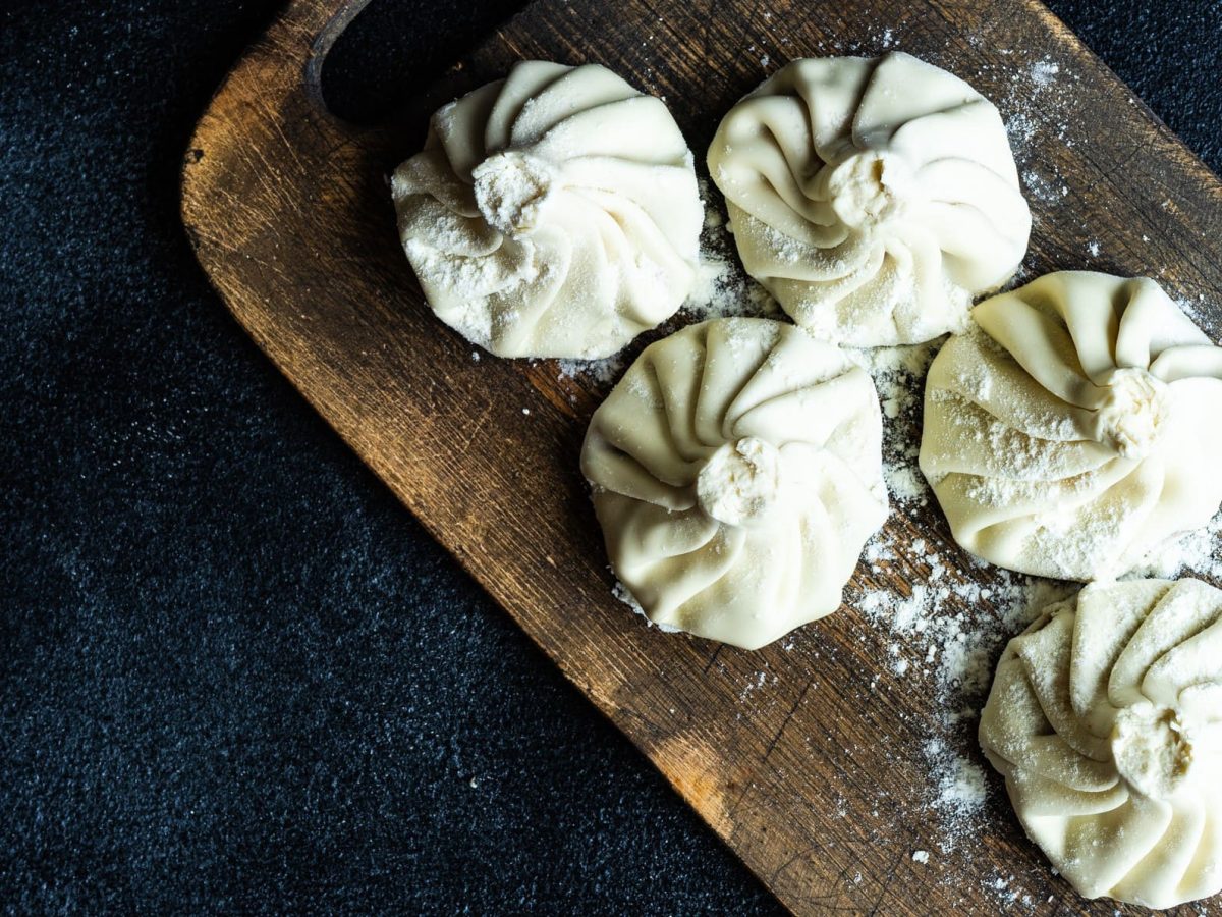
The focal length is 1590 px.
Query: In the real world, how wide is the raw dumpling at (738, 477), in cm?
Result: Close to 6.9cm.
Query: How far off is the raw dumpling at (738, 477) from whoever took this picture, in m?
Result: Its depth is about 0.342m.
